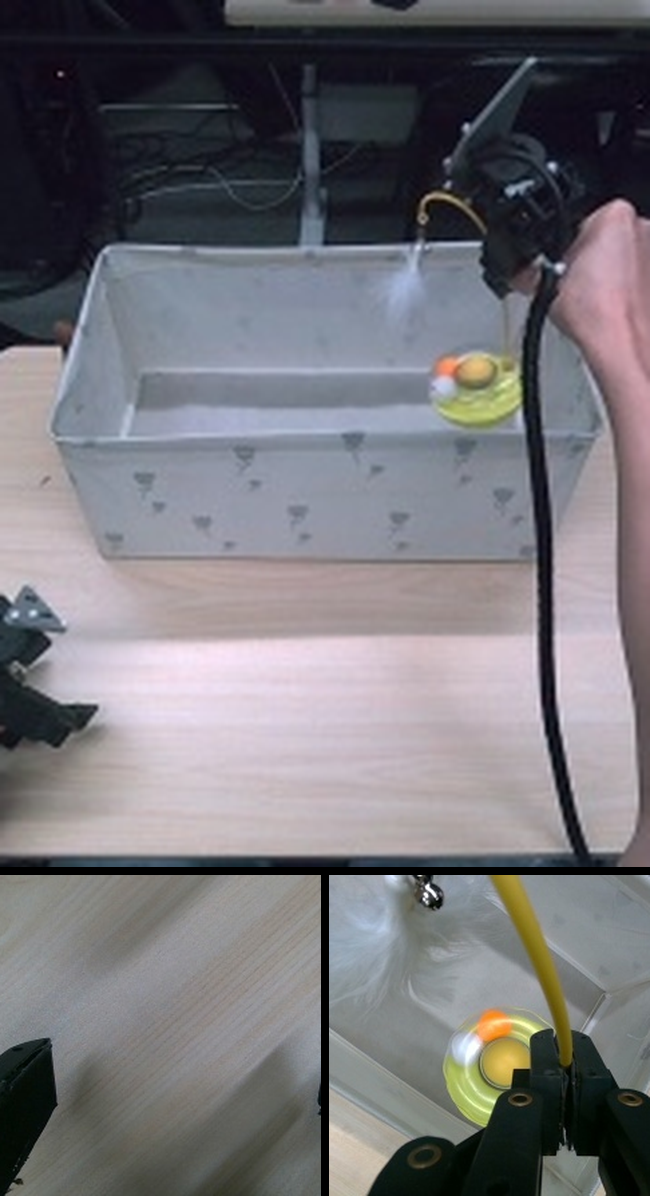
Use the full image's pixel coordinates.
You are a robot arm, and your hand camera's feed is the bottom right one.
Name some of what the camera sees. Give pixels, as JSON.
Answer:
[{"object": "orange ball", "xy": [494, 1023]}, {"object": "small metal bell", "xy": [428, 895]}, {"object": "thin yellow wand", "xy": [535, 949]}]

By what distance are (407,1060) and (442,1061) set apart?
1.66 inches

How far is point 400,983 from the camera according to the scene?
392 millimetres

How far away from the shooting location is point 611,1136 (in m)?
0.068

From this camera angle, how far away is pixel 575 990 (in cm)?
41.0

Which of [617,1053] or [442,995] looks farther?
[442,995]

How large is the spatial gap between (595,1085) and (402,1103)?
0.246 metres

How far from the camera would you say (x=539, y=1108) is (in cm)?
6.9

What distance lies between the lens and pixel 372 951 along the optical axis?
0.393 metres

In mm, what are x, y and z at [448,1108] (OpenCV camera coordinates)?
(-50, 93, 382)

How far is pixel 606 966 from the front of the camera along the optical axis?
1.214 ft

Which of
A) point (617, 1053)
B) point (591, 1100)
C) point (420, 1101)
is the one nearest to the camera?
point (591, 1100)

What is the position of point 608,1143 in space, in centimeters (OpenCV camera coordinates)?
(3.0, 2.7, 7.0)

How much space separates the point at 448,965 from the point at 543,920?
0.142 metres

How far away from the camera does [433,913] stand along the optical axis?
15.95 inches

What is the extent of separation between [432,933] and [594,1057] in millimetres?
363

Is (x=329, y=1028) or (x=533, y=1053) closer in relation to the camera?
(x=533, y=1053)

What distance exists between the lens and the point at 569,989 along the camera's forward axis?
40.9 cm
